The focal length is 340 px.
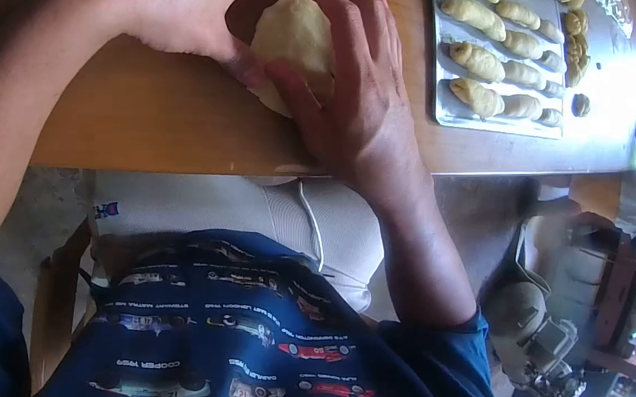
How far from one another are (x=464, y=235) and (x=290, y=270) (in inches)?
57.84

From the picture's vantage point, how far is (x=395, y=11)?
0.287 m

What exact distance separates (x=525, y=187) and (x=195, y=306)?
2.045 meters

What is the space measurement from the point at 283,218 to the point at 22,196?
3.089ft

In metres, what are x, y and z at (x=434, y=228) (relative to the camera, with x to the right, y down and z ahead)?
(0.098, 0.027, 0.275)

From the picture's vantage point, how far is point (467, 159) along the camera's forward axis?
0.366 meters

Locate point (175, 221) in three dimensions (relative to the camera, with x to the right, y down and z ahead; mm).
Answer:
(-183, 33, 418)

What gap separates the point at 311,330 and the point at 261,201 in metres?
0.222

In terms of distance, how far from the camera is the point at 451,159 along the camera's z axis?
354 mm

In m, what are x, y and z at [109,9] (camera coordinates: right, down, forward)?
(-0.090, -0.082, 0.112)

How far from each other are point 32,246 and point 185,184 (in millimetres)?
870

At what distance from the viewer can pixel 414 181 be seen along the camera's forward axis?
24.7 centimetres

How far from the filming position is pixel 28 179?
804 millimetres

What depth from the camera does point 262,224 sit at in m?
0.479

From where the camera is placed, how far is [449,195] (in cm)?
146.5

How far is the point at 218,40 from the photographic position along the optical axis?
0.588ft

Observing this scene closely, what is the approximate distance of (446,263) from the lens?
308 millimetres

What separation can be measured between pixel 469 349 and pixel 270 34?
0.361m
